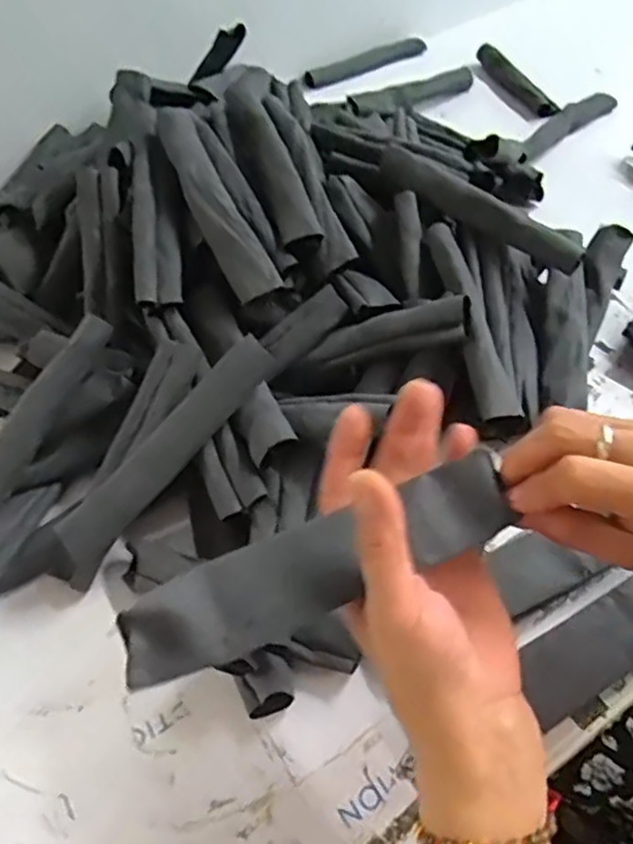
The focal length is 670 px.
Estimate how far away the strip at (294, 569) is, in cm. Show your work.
Edges: (126, 653), (505, 493)
True span ~ 18.3 cm
Span in the image = sqrt((505 - 126)**2 + (653 - 493)**2) = 411 px
Distance = focal length * true span / span in the image = 670 * 18.3 / 411 = 29.8 cm
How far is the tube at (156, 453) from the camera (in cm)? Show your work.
Edges: (257, 340), (58, 573)
True span ~ 21.3 cm
Span in the image = sqrt((257 - 58)**2 + (573 - 340)**2) = 306 px
Distance = focal length * true span / span in the image = 670 * 21.3 / 306 = 46.6 cm
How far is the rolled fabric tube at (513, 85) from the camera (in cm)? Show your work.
Edges: (478, 48), (551, 116)
True span ~ 13.1 cm
Span in the image = sqrt((551 - 478)**2 + (116 - 48)**2) = 100 px
Distance = focal length * true span / span in the image = 670 * 13.1 / 100 = 87.8 cm
